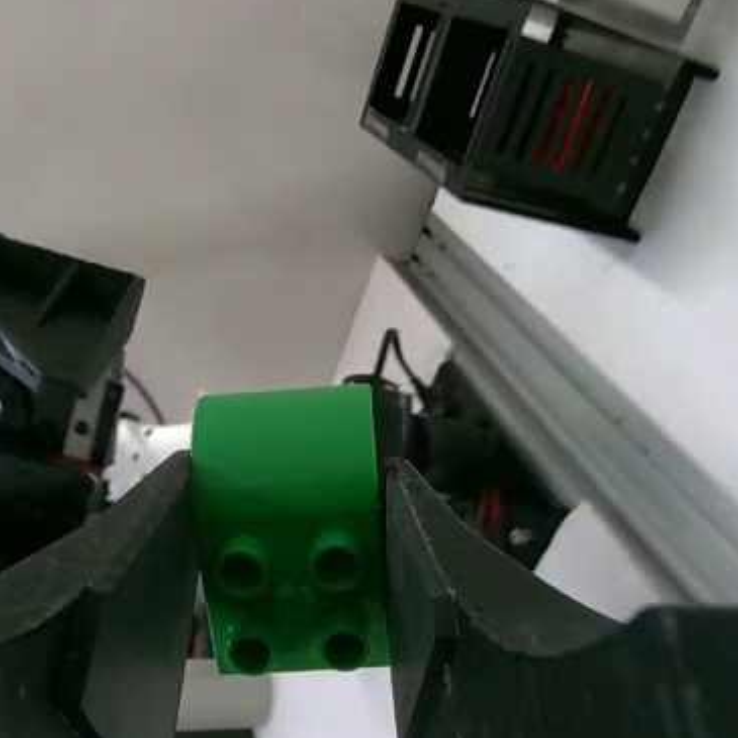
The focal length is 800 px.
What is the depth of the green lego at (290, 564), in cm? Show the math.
True span: about 4.8 cm
Endpoints: (280, 394), (297, 670)
Span in pixels = sqrt((297 - 280)^2 + (670 - 394)^2) = 277 px
Depth = focal length * true span / span in pixels = 800 * 4.8 / 277 = 13.9 cm
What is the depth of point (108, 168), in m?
0.716
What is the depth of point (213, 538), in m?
0.132
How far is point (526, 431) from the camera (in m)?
0.564
